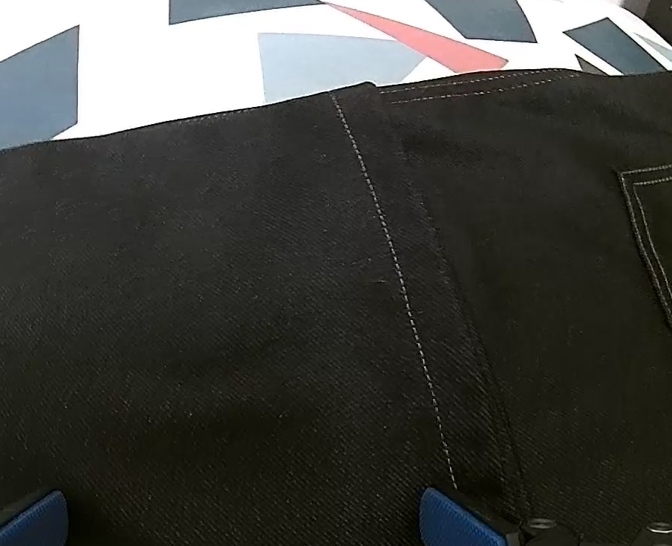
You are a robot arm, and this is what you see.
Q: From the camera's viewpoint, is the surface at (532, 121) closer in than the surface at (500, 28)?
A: Yes.
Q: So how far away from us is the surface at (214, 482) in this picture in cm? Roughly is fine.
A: Around 14 cm.
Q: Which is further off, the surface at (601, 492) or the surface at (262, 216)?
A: The surface at (262, 216).
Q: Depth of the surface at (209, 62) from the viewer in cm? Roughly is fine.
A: Around 30 cm.
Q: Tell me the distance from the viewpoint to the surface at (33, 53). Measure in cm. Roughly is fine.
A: Around 31 cm.
